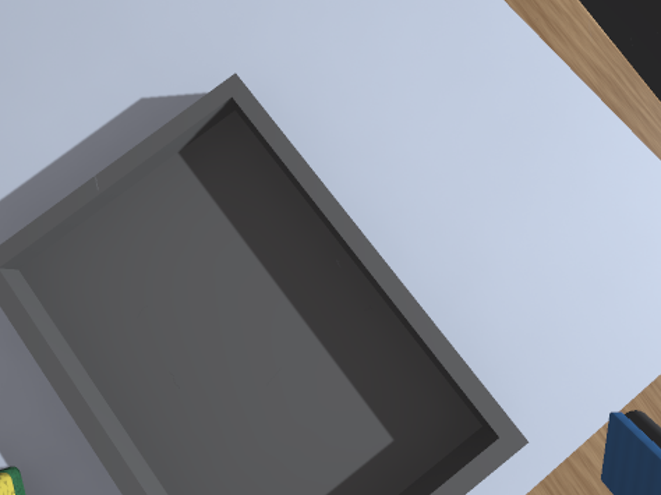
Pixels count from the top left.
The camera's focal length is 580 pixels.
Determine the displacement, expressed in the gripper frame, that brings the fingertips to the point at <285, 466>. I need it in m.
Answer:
0.013 m to the right, 0.080 m down and 0.099 m forward
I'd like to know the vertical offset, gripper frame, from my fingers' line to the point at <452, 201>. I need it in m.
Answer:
0.006 m up
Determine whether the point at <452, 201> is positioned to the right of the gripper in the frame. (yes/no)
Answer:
yes
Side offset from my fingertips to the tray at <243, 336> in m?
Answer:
0.002 m to the left
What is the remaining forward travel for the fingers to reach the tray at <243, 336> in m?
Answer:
0.116 m
